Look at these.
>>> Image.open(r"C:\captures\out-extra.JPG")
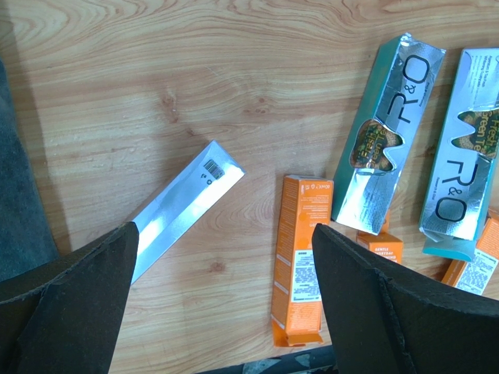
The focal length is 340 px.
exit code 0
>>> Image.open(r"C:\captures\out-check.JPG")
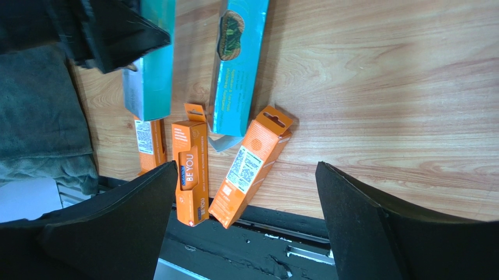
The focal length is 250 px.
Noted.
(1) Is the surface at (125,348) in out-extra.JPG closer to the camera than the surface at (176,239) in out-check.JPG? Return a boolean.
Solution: True
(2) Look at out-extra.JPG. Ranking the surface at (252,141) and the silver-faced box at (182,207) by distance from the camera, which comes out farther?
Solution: The surface at (252,141).
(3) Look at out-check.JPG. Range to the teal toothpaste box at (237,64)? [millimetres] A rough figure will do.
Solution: 264 mm.
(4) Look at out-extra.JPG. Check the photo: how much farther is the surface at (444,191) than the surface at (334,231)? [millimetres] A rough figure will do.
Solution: 222 mm.
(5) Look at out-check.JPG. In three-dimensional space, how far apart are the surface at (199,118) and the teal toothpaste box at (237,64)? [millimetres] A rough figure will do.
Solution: 128 mm.
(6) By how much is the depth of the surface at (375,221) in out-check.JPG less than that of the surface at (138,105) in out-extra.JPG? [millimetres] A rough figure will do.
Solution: 239 mm.
